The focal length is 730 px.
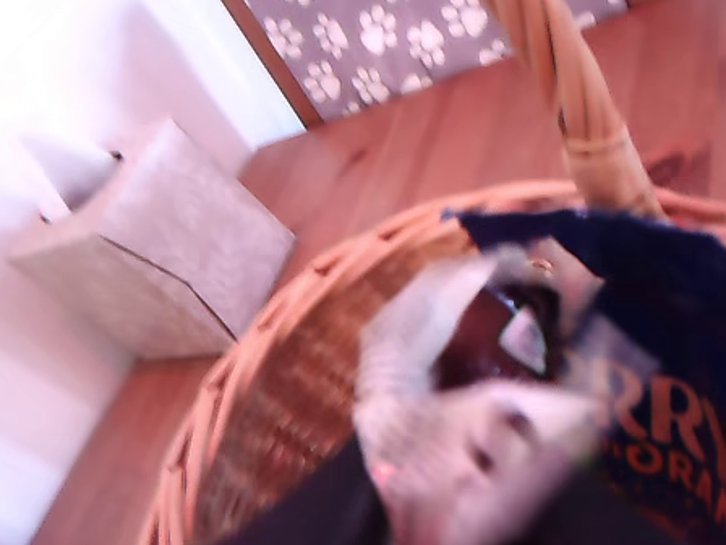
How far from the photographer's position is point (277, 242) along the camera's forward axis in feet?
1.679

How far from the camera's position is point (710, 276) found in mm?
127

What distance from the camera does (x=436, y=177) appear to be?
0.471 m

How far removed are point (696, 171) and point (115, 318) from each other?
37.3 cm

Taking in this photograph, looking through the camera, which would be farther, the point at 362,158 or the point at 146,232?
the point at 362,158

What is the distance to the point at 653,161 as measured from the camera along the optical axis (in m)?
0.358

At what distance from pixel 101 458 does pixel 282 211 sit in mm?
214

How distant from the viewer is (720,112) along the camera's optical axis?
0.350m

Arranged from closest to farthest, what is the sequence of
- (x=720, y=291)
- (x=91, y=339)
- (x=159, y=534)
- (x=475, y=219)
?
(x=720, y=291), (x=475, y=219), (x=159, y=534), (x=91, y=339)

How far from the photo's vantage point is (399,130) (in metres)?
0.539

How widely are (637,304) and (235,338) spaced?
0.366 m

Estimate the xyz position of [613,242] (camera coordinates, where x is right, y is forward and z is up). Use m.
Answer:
(0.050, 0.142, 0.006)

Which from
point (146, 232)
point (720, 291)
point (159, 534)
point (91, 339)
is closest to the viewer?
point (720, 291)

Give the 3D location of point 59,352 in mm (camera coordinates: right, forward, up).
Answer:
(-210, 529, -56)

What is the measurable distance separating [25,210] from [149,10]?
0.688 ft

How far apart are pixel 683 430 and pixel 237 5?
53.5cm

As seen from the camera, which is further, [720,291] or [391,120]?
[391,120]

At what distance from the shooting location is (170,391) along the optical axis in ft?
1.664

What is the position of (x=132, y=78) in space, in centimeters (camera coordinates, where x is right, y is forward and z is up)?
(-18.4, 60.4, 15.5)

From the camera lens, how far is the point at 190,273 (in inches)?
17.93

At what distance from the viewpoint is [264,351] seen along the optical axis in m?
0.249
